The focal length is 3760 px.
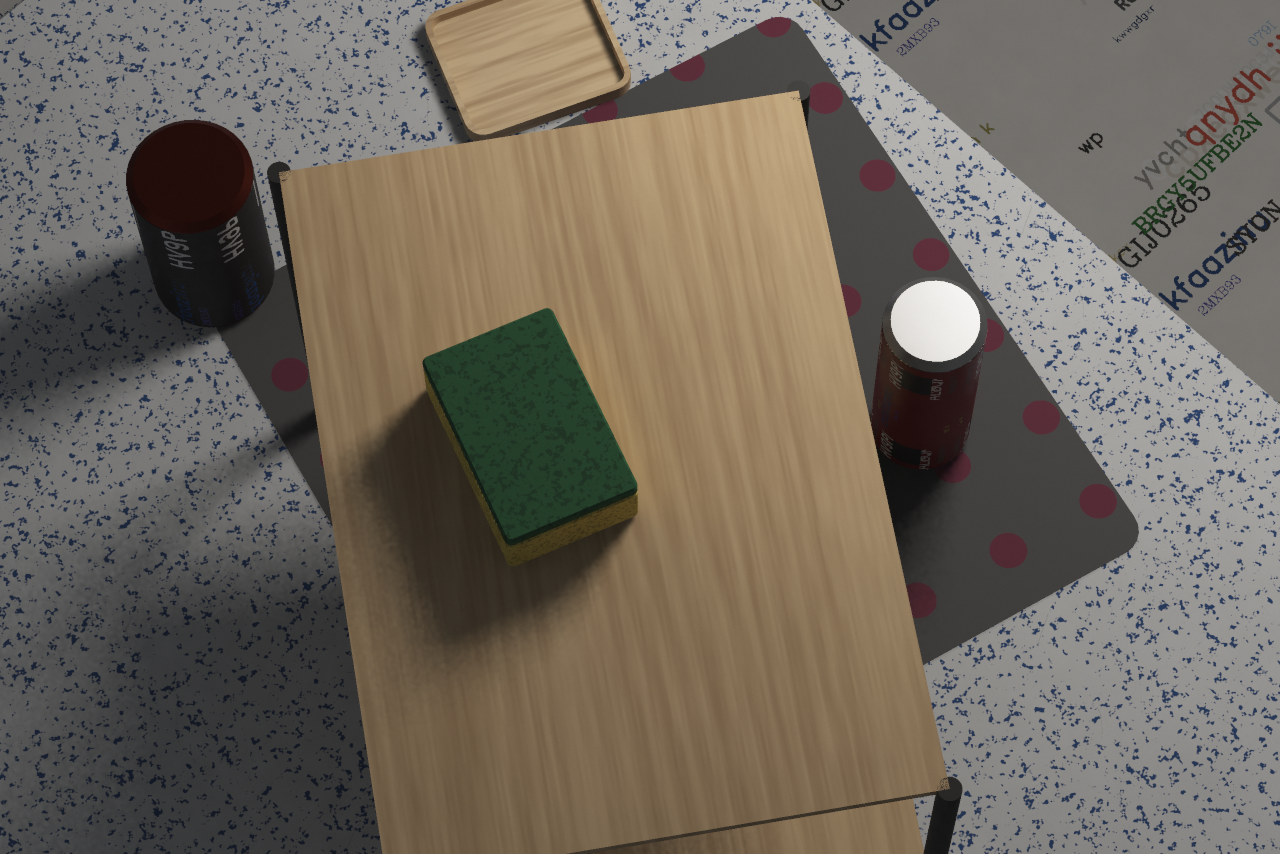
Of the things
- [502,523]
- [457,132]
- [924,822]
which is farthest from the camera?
[457,132]

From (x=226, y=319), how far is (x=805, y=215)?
0.410 metres

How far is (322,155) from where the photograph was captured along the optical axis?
2.080 metres

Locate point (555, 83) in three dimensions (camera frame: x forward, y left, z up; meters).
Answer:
(2.093, 0.047, 0.191)

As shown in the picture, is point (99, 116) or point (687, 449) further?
point (99, 116)

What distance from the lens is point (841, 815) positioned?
1777 millimetres

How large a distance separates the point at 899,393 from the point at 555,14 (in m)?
0.340

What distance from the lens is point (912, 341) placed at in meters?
1.884

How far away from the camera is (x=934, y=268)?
2.049 meters

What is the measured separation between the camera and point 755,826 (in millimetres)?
1775

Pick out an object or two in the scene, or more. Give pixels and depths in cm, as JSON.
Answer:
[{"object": "sponge", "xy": [530, 437], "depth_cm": 167.1}]

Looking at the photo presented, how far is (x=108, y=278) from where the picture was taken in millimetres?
2051

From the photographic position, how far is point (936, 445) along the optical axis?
196.8 cm

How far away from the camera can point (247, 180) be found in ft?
6.360

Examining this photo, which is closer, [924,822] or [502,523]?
[502,523]

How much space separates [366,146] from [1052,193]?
1060mm

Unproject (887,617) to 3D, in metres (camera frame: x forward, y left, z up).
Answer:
(1.670, -0.110, -0.085)
